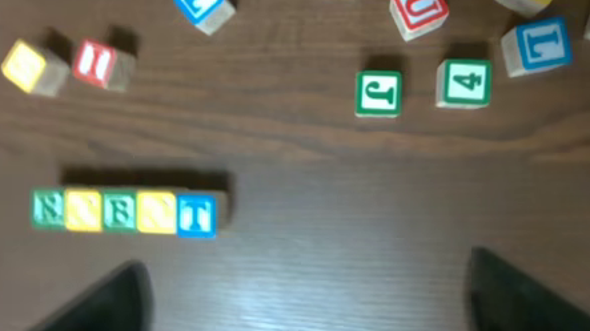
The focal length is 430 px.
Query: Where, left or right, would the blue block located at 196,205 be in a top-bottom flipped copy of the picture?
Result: Left.
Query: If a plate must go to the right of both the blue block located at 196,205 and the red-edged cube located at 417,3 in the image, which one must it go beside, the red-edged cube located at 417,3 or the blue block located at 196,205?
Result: The red-edged cube.
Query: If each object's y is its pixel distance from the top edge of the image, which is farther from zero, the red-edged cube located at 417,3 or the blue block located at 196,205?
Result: The blue block.
